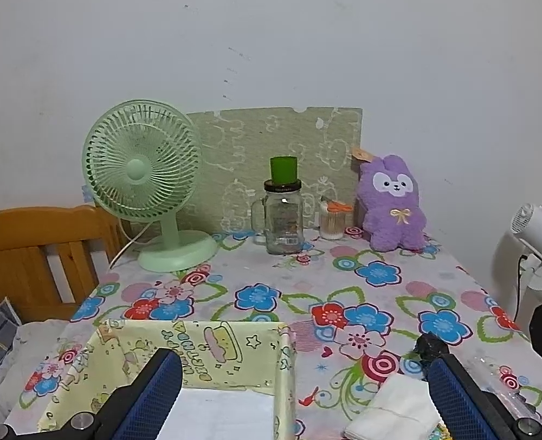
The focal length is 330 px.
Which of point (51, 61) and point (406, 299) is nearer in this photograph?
point (406, 299)

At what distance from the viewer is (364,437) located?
0.229 m

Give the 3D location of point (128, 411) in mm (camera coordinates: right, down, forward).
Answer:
(-41, 50, 74)

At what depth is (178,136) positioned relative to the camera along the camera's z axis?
51.2 centimetres

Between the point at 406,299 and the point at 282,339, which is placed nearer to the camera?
the point at 282,339

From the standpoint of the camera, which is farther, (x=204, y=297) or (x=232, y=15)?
(x=232, y=15)

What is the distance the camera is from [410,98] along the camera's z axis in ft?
2.253

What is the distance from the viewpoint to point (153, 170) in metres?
0.513

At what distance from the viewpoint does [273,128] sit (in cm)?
71.8

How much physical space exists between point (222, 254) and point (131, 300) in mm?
215

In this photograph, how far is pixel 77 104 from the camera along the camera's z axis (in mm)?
677

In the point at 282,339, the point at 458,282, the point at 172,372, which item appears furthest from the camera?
the point at 458,282

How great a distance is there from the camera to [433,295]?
0.481 meters

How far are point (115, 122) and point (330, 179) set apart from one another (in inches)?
18.81

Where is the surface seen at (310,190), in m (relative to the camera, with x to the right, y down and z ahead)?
(0.089, -0.068, 0.763)

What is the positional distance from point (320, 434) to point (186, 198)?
43.3 centimetres

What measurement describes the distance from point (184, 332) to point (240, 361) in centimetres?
6.1

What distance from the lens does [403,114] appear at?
2.299 feet

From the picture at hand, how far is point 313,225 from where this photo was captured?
78.5 cm

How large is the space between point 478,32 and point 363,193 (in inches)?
20.82

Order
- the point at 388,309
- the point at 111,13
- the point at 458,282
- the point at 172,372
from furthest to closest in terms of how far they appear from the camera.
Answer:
the point at 111,13 > the point at 458,282 > the point at 388,309 > the point at 172,372

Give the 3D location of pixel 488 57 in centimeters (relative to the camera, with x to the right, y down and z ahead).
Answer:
(52.6, -43.4, 63.6)

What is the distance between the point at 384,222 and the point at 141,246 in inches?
21.52
